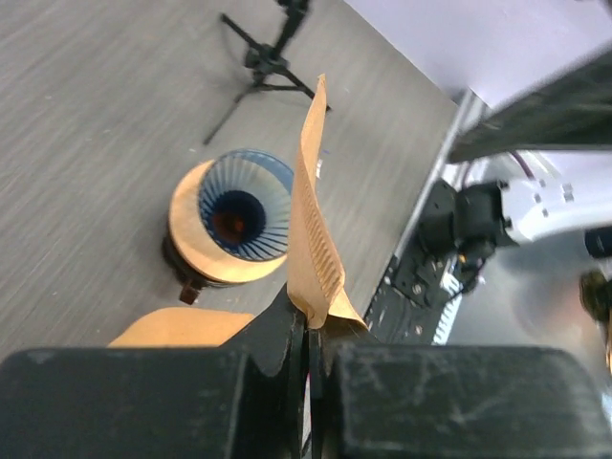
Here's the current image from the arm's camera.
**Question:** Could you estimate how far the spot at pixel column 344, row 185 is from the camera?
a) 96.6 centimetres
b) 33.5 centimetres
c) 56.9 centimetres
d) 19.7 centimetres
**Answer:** c) 56.9 centimetres

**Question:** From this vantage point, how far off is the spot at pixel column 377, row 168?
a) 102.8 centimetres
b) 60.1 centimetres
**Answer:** b) 60.1 centimetres

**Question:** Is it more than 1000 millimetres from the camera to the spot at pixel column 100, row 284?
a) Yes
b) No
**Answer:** b) No

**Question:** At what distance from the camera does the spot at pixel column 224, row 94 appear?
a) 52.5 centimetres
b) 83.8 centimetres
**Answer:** a) 52.5 centimetres

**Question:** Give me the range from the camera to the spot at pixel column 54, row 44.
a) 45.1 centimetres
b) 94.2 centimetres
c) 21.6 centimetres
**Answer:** a) 45.1 centimetres

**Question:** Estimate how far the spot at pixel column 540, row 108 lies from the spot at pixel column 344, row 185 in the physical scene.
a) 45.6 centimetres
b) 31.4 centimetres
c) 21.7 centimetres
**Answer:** a) 45.6 centimetres

